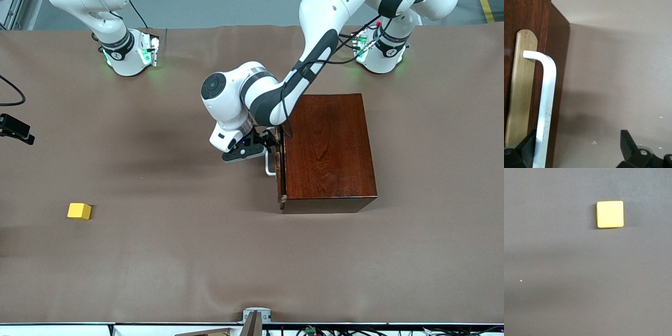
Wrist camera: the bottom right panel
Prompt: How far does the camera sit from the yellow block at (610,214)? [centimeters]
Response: 50.3 cm

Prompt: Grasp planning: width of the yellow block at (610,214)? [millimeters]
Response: 53 mm

